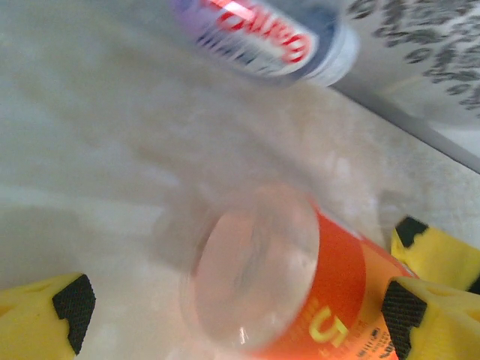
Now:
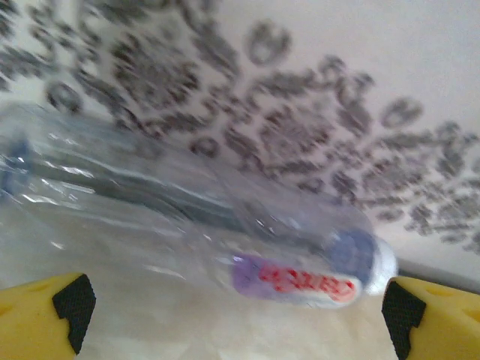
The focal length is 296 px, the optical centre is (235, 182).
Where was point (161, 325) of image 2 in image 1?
[90, 72]
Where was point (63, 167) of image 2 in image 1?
out of view
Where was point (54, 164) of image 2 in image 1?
out of view
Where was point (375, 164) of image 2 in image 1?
out of view
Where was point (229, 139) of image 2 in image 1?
out of view
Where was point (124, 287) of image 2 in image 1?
[41, 19]
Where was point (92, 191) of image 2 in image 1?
out of view
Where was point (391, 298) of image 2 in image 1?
on the gripper
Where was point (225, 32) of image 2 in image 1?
out of view
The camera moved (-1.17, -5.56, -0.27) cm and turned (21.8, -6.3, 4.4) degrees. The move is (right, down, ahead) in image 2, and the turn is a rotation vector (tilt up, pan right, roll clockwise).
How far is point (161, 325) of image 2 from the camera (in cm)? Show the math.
Same point in image 1: (90, 72)
Lens distortion: small
Corrected for the turn = (90, 72) rotated by (-21.8, 6.3, -4.4) degrees = (132, 200)
Parallax in y = 200 − 325 = -125 px
Pixels from centre = 200 − 182 = 18 px
Depth = (focal length × move down − pixels from centre × move ahead) / parallax = (296 × (-5.56) − 18 × (-0.27)) / (-125) = (-1645.76 − (-4.86)) / (-125) = -1640.9 / (-125) = 13.1 cm
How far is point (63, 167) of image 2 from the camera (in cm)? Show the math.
Same point in image 1: out of view, so can't triangulate
Depth by eye ≈ 12.6 cm
